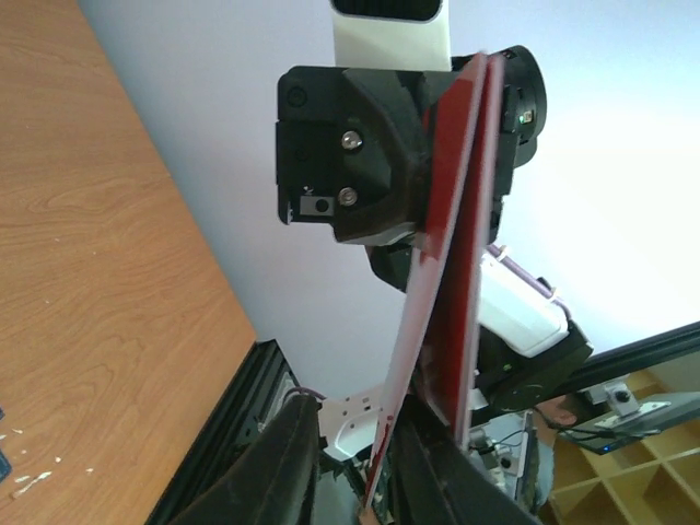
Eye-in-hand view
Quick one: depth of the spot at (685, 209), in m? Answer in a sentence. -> From the viewpoint of this photo, the spot at (685, 209) is 0.746 metres away.
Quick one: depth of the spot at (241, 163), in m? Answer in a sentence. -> From the viewpoint of this photo, the spot at (241, 163) is 0.777 metres away.
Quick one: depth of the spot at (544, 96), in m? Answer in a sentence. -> From the viewpoint of this photo, the spot at (544, 96) is 0.243 metres away.
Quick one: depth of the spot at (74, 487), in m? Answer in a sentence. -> From the viewpoint of this photo, the spot at (74, 487) is 0.359 metres away.
